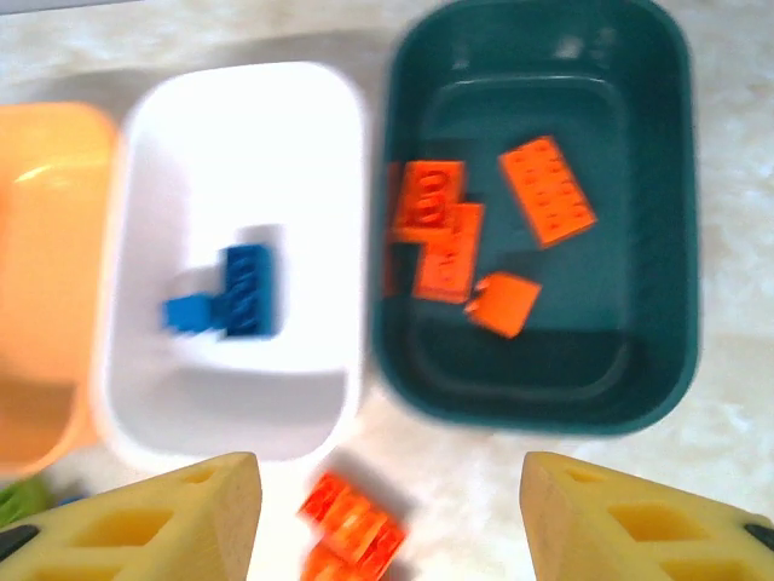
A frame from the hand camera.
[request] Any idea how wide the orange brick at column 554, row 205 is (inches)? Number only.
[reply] 1.4
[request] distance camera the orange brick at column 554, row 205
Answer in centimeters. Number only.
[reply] 29.5
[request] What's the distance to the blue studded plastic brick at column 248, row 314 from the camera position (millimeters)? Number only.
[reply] 319
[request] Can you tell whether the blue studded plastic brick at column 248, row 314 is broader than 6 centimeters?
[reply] No
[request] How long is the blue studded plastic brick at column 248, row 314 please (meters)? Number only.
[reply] 0.061
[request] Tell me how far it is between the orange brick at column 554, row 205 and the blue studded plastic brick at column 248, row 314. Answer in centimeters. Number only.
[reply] 21.0
